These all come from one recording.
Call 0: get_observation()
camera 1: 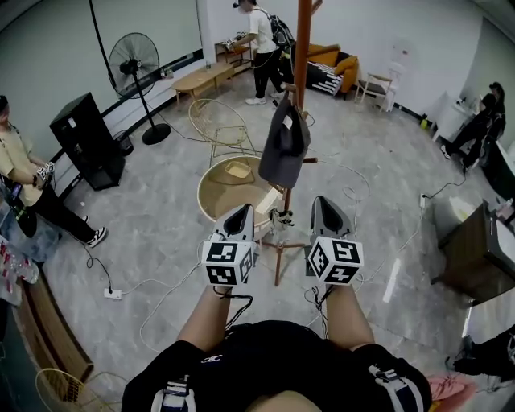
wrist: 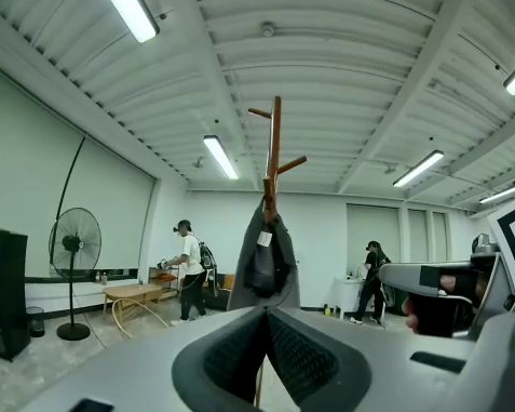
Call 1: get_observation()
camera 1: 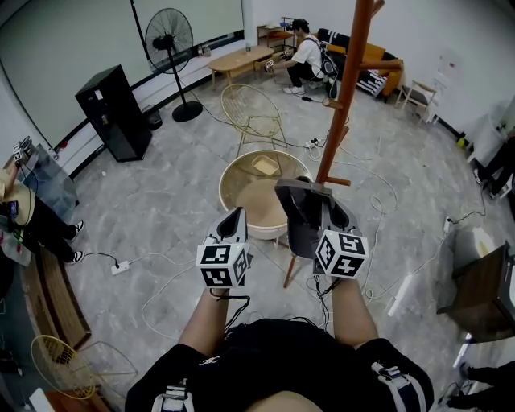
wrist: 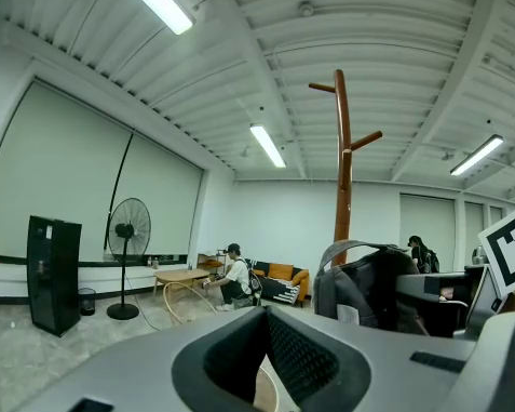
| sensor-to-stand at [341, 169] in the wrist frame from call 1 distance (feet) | 1.3 |
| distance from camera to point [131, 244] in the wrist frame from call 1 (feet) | 7.3 |
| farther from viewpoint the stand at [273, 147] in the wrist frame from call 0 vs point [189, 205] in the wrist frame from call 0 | point [189, 205] in the wrist frame from call 0 |
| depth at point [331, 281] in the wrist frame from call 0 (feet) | 12.6 |
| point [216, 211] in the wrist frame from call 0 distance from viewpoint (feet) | 16.2 |
